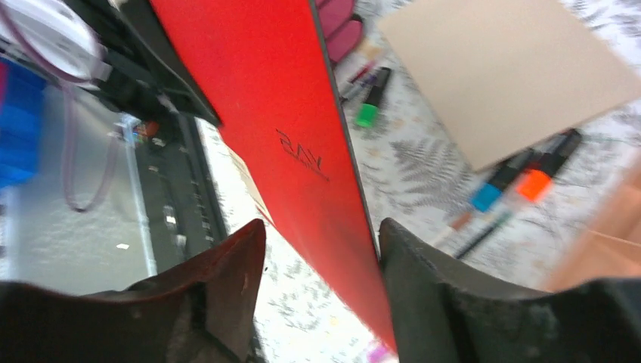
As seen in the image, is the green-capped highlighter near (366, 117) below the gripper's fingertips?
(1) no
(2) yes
1
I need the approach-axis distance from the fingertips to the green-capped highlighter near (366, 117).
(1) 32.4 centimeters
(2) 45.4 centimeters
1
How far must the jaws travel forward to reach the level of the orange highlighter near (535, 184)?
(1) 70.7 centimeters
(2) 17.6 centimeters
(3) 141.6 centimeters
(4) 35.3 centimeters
2
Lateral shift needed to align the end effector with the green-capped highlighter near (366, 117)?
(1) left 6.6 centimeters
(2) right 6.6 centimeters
2
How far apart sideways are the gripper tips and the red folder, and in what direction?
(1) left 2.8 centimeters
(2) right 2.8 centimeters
1
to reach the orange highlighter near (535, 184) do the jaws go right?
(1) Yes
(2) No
1
